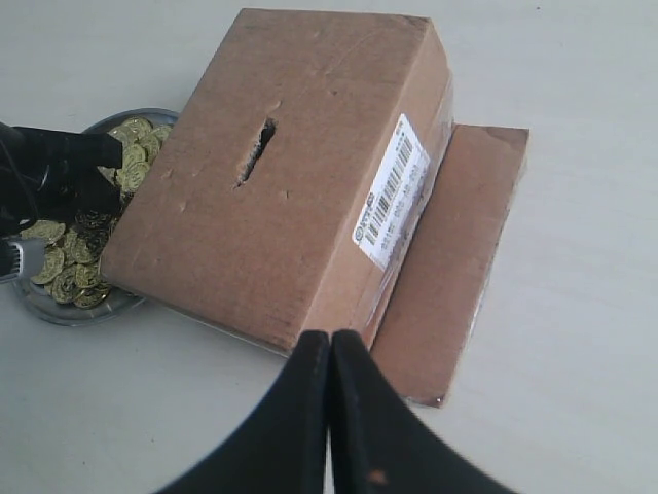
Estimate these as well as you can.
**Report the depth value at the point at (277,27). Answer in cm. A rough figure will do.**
32 cm.

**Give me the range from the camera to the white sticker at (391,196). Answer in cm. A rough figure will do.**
27 cm.

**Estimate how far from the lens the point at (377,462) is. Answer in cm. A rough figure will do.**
7 cm.

